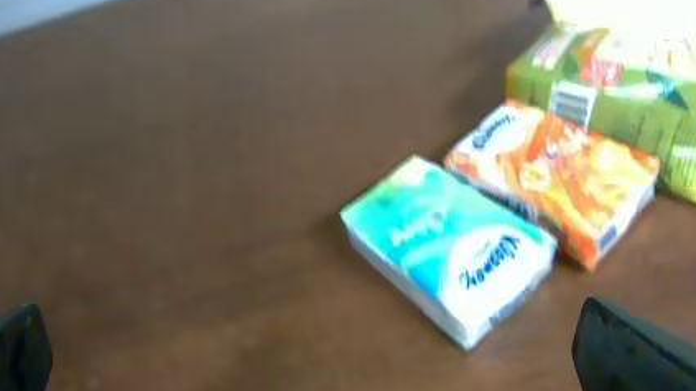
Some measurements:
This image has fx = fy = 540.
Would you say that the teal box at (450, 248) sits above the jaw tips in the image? Yes.
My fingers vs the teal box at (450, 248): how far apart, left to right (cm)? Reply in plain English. Lining my fingers up with the teal box at (450, 248) takes a sideways move of 5.5 cm right.
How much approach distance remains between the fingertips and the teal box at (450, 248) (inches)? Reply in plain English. The approach depth from the fingertips to the teal box at (450, 248) is about 4.0 in.
